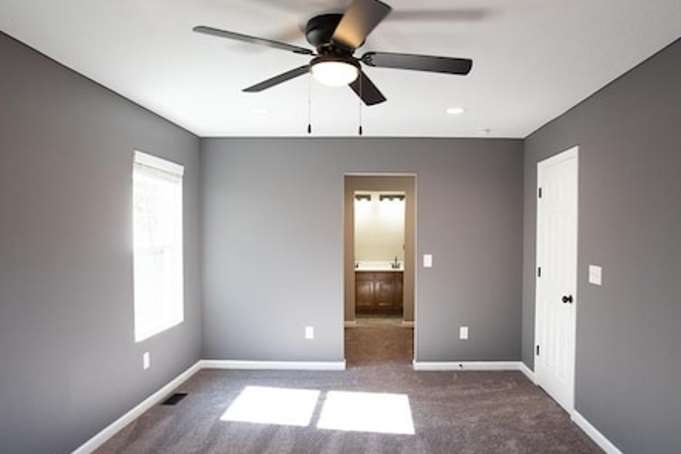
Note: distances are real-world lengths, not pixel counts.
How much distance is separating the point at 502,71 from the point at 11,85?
2.72 m

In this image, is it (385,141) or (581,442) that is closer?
(581,442)

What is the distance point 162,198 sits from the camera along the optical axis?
415 centimetres

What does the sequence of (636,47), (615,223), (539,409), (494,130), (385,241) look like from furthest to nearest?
(385,241)
(494,130)
(539,409)
(615,223)
(636,47)

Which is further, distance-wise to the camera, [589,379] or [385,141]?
[385,141]

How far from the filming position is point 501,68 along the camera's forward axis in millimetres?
2540

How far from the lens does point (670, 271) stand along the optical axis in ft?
6.80

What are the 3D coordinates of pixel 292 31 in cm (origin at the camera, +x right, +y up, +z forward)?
(-22, 98, 222)

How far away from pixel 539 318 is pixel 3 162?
4.13 m

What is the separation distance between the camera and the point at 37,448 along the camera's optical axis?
97.9 inches

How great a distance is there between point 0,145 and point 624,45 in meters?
3.27

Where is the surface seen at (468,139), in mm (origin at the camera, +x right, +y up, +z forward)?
(1389, 923, 4455)

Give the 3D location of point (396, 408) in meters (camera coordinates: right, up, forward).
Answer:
(0.48, -1.52, 3.43)

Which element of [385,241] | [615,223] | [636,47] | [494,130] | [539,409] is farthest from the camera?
[385,241]

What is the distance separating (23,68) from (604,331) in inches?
151

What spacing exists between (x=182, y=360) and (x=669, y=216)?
418 cm

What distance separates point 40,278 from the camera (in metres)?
2.56

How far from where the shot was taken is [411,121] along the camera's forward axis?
3.85 m

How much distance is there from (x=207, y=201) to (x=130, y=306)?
1576 millimetres

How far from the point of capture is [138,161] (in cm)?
361

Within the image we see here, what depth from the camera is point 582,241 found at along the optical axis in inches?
120

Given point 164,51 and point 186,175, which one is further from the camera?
point 186,175

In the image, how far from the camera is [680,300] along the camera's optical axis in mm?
1998
